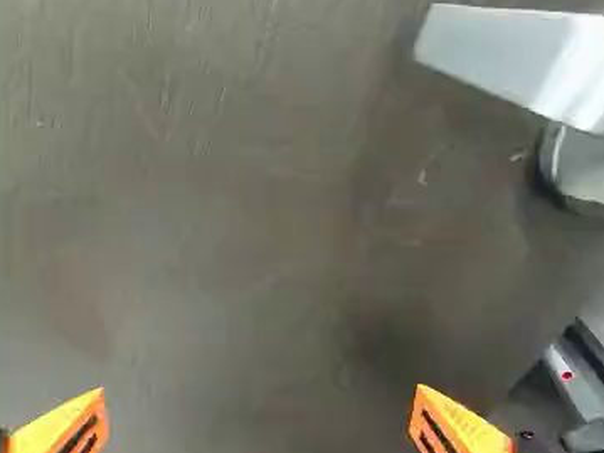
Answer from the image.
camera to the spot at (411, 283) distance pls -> 20.7 centimeters
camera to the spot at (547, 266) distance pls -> 22.8 centimeters
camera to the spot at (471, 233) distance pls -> 20.4 centimeters
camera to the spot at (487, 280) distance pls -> 22.0 centimeters
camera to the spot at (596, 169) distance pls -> 19.3 centimeters
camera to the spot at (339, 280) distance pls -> 19.4 centimeters
